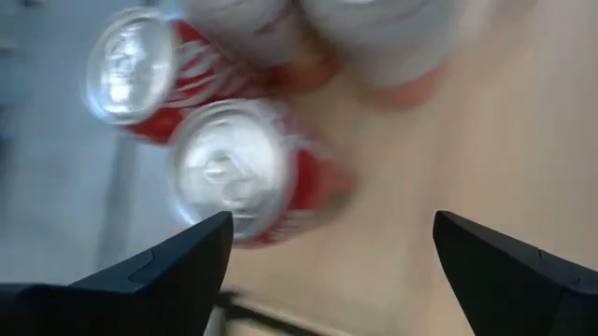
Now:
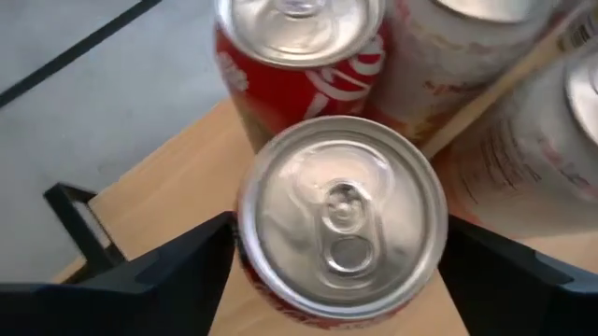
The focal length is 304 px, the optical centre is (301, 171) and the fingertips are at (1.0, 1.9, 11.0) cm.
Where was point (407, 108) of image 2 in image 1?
[279, 51]
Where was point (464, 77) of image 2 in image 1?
[270, 10]
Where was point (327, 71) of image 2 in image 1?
[174, 94]
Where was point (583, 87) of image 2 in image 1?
out of view
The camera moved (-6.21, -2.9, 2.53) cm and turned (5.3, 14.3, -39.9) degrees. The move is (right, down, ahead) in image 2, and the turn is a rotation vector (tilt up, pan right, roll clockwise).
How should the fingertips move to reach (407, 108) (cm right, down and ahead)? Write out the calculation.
In image 1: (279, 51)
Lens distortion: small
Corrected for the turn = (279, 51) rotated by (-5.3, -14.3, 39.9) degrees = (281, 67)
Parallax in x = 281 − 407 = -126 px
Pixels from centre = 281 − 301 = -20 px
Depth = (focal length × move right − pixels from centre × move ahead) ÷ parallax = (304 × (-6.21) − (-20) × 2.53) ÷ (-126) = (-1887.84 − (-50.6)) ÷ (-126) = -1837.24 ÷ (-126) = 14.6 cm
Right of the camera = (x − centre x) × depth ÷ focal length = (407 − 301) × 14.6 ÷ 304 = 5.1 cm
Down from the camera = (y − centre y) × depth ÷ focal length = (108 − 171) × 14.6 ÷ 304 = -3.0 cm
Offset = (right, down, depth) − fingertips = (5.1, -3.0, 14.6) − (1.0, 1.9, 11.0) = (4.1, -4.9, 3.6) cm
Between the fingers? no
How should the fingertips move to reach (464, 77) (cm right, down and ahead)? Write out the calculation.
In image 1: (270, 10)
Lens distortion: small
Corrected for the turn = (270, 10) rotated by (-5.3, -14.3, 39.9) degrees = (300, 33)
Parallax in x = 300 − 464 = -164 px
Pixels from centre = 300 − 301 = -1 px
Depth = (focal length × move right − pixels from centre × move ahead) ÷ parallax = (304 × (-6.21) − (-1) × 2.53) ÷ (-164) = (-1887.84 − (-2.53)) ÷ (-164) = -1885.31 ÷ (-164) = 11.5 cm
Right of the camera = (x − centre x) × depth ÷ focal length = (464 − 301) × 11.5 ÷ 304 = 6.2 cm
Down from the camera = (y − centre y) × depth ÷ focal length = (77 − 171) × 11.5 ÷ 304 = -3.6 cm
Offset = (right, down, depth) − fingertips = (6.2, -3.6, 11.5) − (1.0, 1.9, 11.0) = (5.2, -5.5, 0.5) cm
Between the fingers? no
